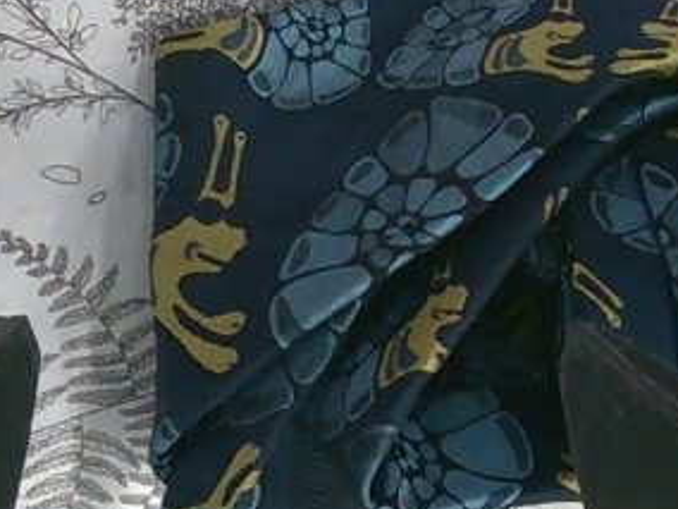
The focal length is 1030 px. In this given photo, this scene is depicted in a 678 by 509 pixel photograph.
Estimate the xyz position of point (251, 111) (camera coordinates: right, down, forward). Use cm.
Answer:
(-1.8, -3.0, 21.2)

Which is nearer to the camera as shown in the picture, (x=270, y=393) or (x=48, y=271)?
(x=270, y=393)

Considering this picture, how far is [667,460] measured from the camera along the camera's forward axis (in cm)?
10.9

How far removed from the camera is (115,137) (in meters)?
0.22

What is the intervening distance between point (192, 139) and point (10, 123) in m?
0.04

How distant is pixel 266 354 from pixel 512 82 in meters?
0.07

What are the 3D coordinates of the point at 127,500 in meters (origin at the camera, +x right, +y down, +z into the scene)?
(-0.049, 0.056, 0.238)

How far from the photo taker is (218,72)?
0.21 m

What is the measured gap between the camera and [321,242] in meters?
0.20

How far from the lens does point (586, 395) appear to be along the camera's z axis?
14.0cm

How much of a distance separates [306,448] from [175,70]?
0.273 ft

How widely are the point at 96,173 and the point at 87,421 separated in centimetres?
5.6

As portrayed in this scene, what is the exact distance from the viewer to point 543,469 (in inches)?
8.03

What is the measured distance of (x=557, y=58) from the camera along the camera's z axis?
0.677 ft

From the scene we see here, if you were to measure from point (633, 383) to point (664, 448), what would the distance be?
0.039 feet

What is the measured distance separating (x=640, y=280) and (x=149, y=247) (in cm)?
9.7

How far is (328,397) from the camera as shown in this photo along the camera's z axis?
19.6 centimetres

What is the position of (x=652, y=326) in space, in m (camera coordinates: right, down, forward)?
(0.058, 0.013, 0.191)

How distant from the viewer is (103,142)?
0.719ft
